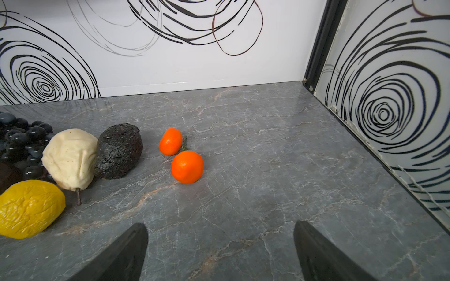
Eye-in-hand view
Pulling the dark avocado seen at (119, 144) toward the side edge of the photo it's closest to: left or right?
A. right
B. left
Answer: B. left
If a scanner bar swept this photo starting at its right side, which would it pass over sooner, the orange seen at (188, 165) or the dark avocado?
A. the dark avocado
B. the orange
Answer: B. the orange
